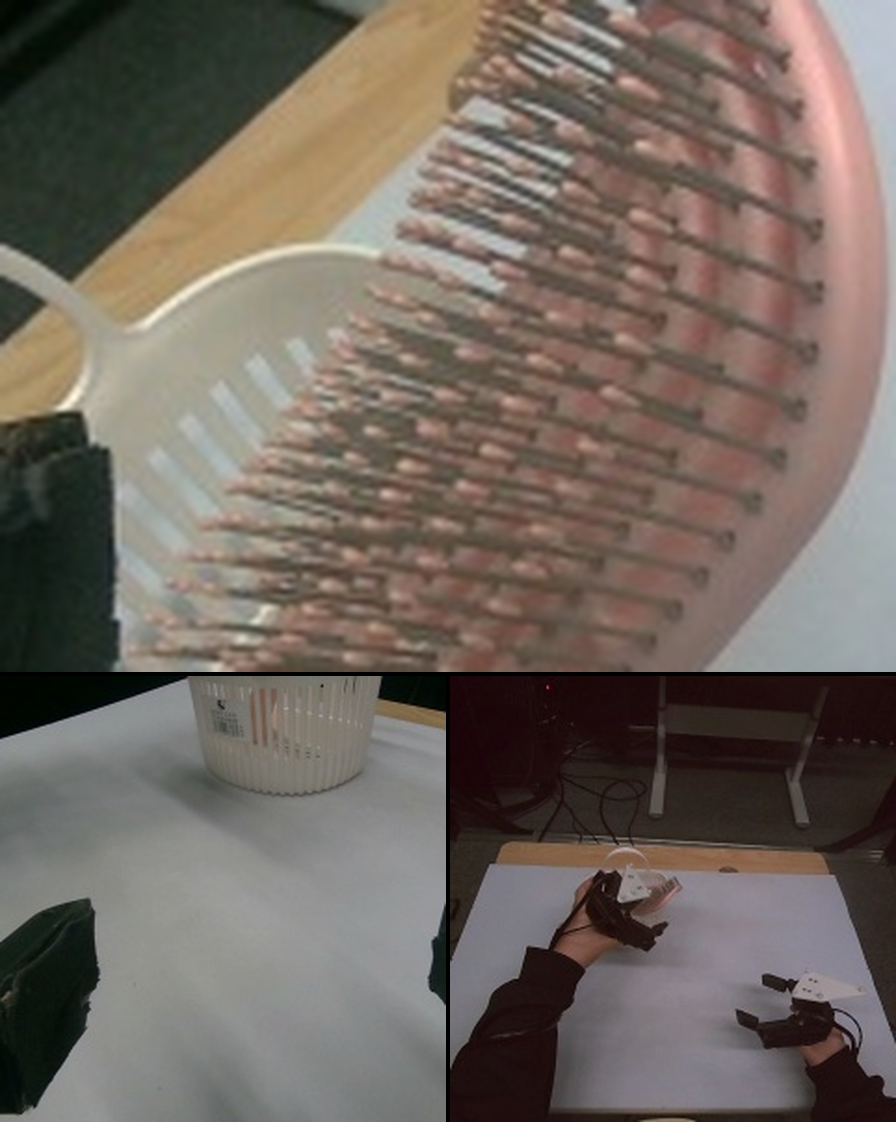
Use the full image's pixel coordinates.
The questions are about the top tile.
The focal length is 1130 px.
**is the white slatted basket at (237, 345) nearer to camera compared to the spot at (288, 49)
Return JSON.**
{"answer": true}

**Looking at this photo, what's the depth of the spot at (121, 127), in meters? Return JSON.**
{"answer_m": 1.622}

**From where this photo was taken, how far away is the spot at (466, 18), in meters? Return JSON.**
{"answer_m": 0.444}

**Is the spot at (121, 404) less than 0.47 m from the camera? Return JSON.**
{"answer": true}

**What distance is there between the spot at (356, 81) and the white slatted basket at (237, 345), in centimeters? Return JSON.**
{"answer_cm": 25.6}

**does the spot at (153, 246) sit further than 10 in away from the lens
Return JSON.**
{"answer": true}

